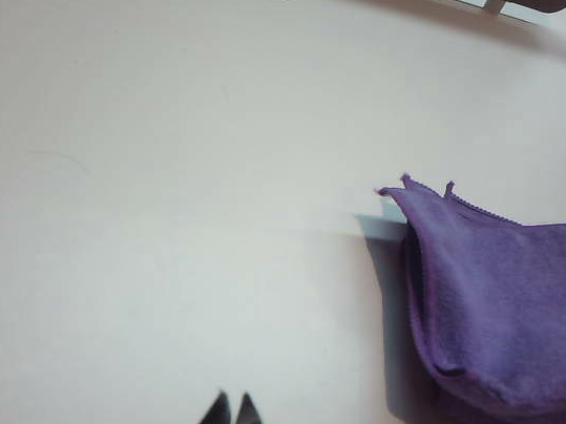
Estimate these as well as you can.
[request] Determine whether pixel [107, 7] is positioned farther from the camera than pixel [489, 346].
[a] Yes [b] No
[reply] a
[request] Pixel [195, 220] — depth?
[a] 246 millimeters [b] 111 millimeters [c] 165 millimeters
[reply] a
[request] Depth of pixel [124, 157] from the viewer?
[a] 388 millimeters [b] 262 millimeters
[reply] b
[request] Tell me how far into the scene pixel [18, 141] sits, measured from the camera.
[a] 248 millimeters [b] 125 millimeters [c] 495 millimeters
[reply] a
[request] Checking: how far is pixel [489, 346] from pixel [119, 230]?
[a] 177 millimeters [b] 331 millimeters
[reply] a
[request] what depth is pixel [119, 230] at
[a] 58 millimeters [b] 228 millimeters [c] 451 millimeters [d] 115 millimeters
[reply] b
